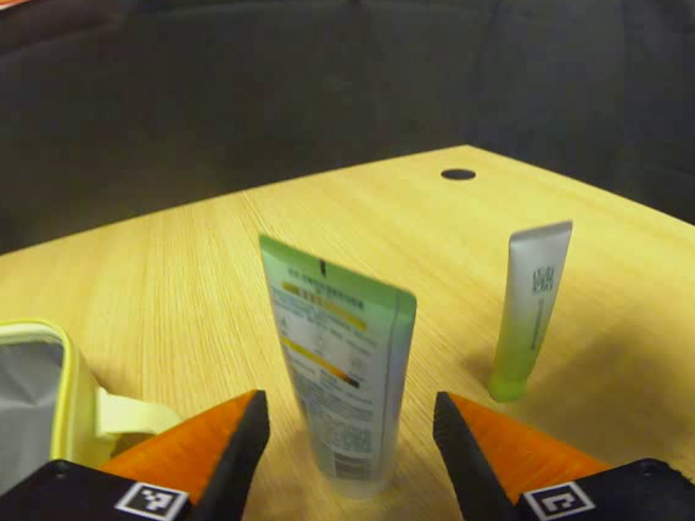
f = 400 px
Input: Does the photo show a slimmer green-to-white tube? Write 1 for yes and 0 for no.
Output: 1
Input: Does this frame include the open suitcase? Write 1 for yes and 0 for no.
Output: 0
